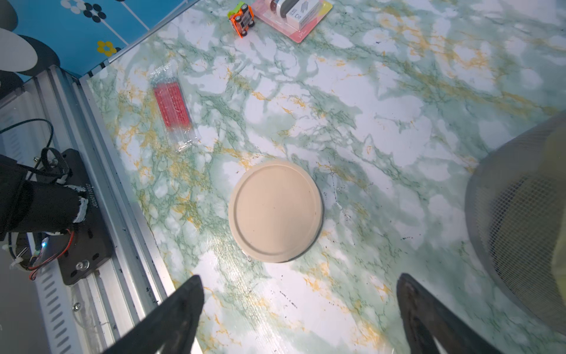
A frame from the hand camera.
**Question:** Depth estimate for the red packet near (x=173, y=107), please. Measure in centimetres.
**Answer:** 34.0

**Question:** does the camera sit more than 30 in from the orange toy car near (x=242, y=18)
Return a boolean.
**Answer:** False

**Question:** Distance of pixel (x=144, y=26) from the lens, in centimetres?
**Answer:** 42.3

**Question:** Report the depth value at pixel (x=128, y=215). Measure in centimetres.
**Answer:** 29.5

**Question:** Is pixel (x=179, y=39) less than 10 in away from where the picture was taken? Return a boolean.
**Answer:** False

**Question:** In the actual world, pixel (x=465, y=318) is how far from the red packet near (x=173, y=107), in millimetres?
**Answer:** 494

